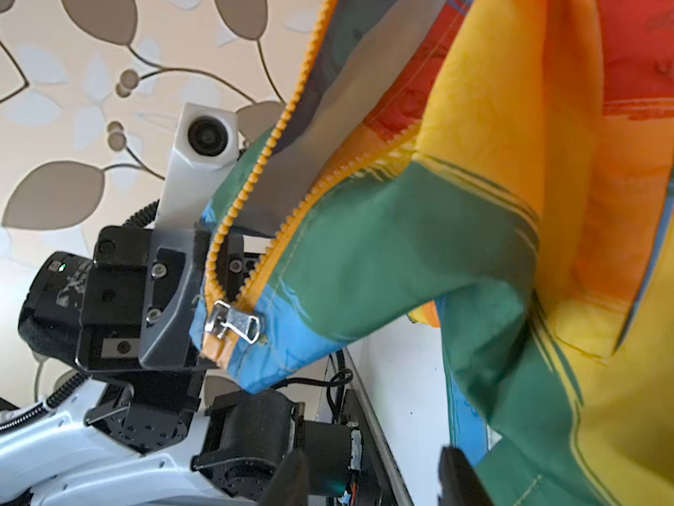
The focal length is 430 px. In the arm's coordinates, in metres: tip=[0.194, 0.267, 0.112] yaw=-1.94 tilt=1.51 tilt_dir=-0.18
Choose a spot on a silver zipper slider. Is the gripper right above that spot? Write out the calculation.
Silver zipper slider: pixel (235, 322)
Going straight down, the gripper lands at: (367, 471)
Error right in the picture ≈ -0.041 m
Error up in the picture ≈ 0.062 m
Picture right, in the arm's axes = (cos(yaw), sin(yaw)) = (cos(-1.94), sin(-1.94)) = (-0.361, -0.933)
Picture up, in the arm's axes = (-sin(yaw), cos(yaw)) = (0.933, -0.361)
Move = error right × picture right + error up × picture up = -0.041 × (-0.361, -0.933) + 0.062 × (0.933, -0.361) = (0.073, 0.016) m
New position = tip + move = (0.194, 0.267) + (0.073, 0.016) = (0.267, 0.283) m
Distance to move = √(0.073² + 0.016²) = 0.075 m
Lined up (within 0.02 m)? 0.075 ≥ 0.02, so no
